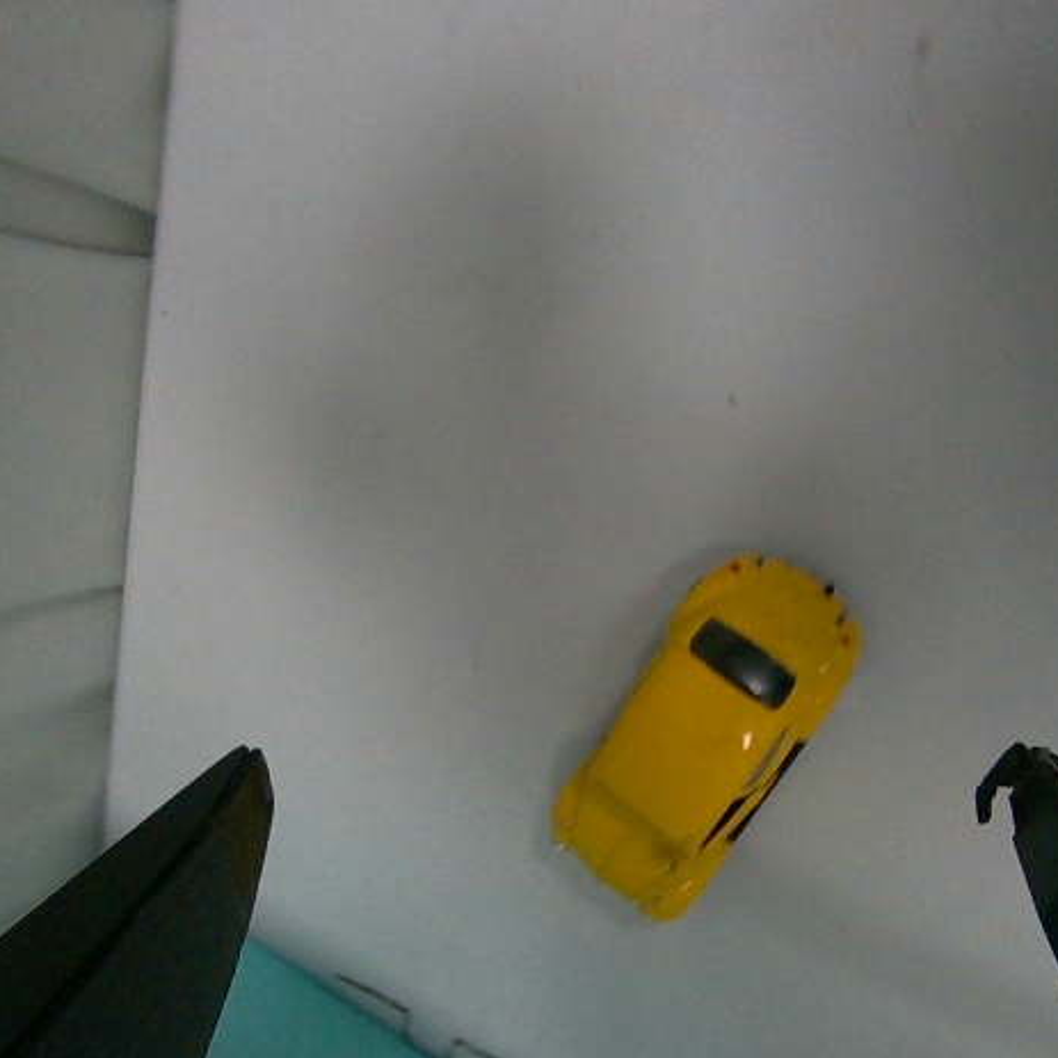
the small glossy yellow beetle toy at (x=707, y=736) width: 1.7 in
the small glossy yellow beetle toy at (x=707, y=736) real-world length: 4.0 in
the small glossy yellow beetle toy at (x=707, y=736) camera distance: 8.5 in
